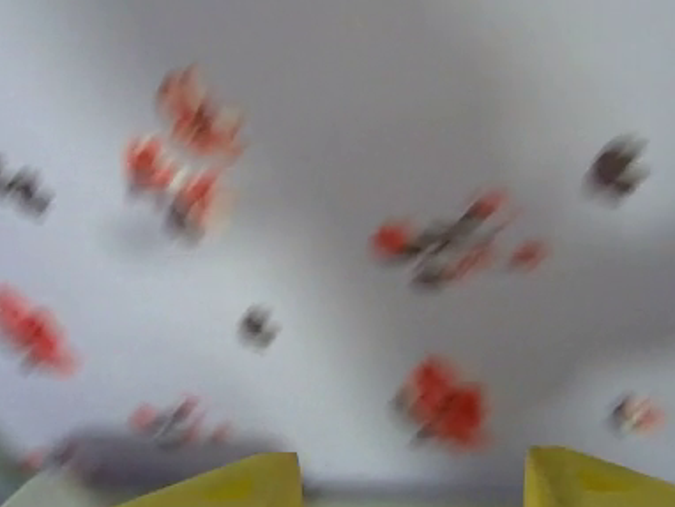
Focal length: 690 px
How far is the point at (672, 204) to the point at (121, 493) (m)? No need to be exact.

About 0.71 metres.

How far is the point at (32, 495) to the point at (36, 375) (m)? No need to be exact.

About 0.12 metres.

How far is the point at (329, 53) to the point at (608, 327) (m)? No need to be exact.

About 0.27 metres.

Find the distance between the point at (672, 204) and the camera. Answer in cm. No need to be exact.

About 40 centimetres.

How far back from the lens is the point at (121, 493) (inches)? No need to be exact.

About 33 inches.

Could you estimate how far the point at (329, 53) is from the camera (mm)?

About 415 millimetres.

